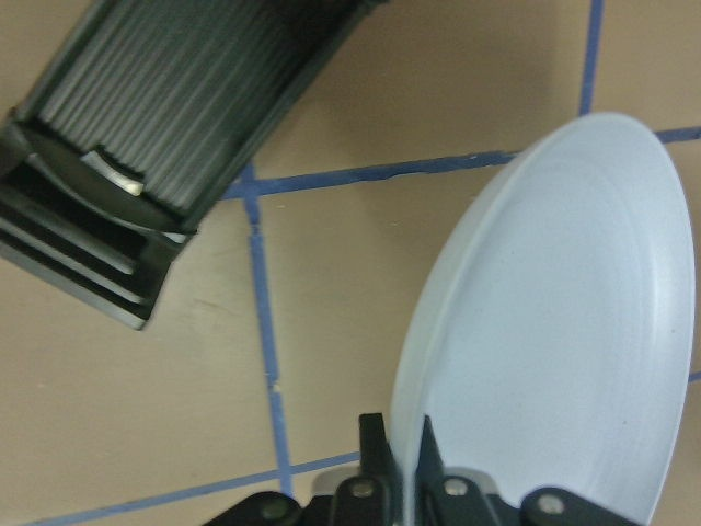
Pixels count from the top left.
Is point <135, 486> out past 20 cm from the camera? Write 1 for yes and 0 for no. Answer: 1
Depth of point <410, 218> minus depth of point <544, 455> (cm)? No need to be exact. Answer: The depth offset of point <410, 218> relative to point <544, 455> is 14 cm.
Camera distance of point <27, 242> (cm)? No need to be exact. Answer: The camera sees point <27, 242> at a depth of 26 cm.
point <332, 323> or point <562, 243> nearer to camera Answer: Of point <332, 323> and point <562, 243>, the lower depth value goes to point <562, 243>.
